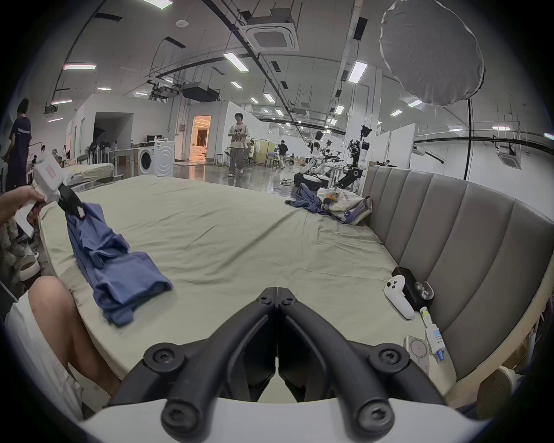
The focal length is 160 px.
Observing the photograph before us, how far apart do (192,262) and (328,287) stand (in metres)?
0.335

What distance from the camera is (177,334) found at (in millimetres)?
190

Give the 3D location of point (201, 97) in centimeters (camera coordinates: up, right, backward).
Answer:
(558.2, -337.7, -547.0)

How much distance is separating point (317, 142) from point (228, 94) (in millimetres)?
5666

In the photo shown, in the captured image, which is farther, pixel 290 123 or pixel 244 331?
pixel 290 123

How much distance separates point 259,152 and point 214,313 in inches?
290.64

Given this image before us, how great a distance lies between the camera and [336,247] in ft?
1.820

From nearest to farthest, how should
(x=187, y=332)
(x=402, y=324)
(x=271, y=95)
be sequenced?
(x=187, y=332), (x=402, y=324), (x=271, y=95)

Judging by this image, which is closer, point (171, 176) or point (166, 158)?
point (166, 158)

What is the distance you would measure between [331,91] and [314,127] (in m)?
1.990

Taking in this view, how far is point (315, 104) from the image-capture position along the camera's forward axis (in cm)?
635.6

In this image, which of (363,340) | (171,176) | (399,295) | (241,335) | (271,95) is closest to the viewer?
(241,335)

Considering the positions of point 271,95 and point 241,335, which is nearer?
point 241,335

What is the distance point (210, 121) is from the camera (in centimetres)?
612.5

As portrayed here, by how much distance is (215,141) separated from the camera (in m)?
6.384

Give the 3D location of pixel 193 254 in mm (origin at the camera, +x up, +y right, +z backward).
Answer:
(-86, -217, -388)

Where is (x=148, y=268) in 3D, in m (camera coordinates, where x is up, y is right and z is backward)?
(-0.105, -0.290, -0.288)

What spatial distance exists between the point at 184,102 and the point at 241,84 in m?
2.879

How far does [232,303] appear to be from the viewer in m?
0.281

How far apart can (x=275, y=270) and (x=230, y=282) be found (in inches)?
4.55

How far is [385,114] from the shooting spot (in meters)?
5.068

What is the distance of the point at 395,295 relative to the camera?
314 millimetres

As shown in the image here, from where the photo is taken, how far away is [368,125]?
15.321 ft
